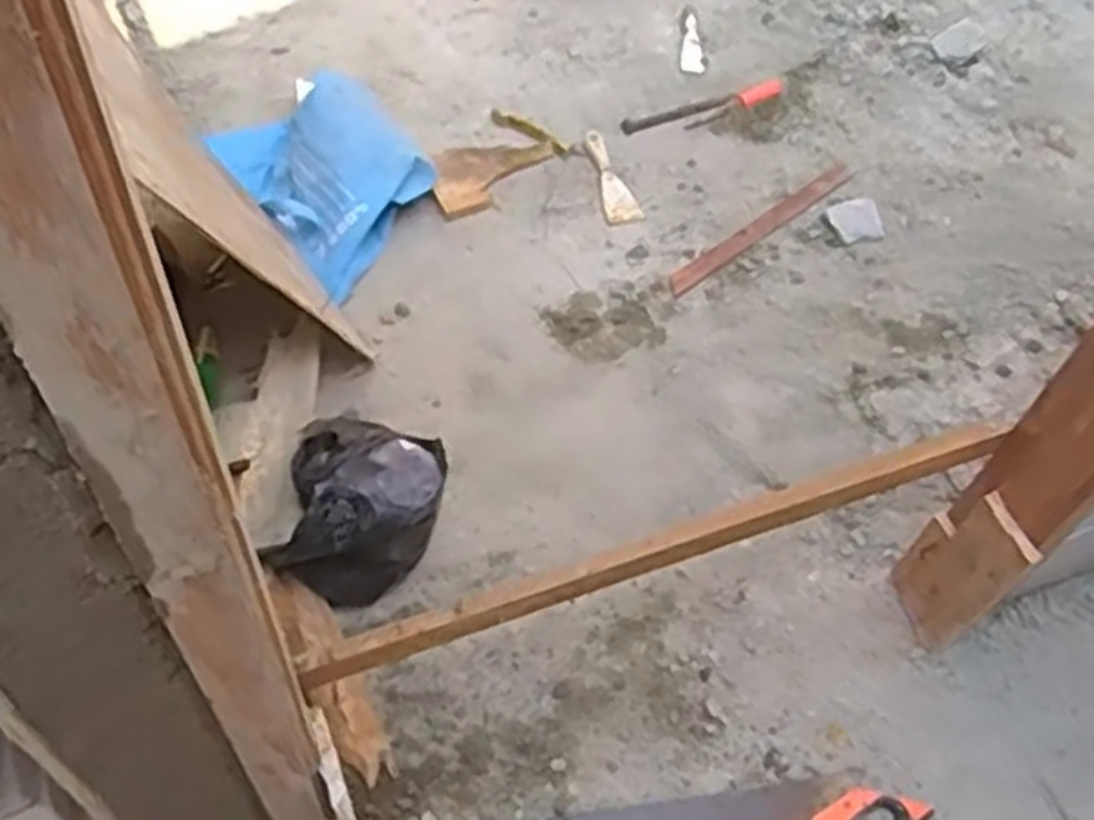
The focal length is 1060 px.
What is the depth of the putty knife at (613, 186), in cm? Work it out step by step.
Edges: (586, 132), (632, 222)
Real size across the view ≈ 17.8 cm
Size in pixels = √((632 - 586)² + (222 - 132)²) = 101 px
Depth = focal length × real size / size in pixels = 1060 × 17.8 / 101 = 186.8 cm
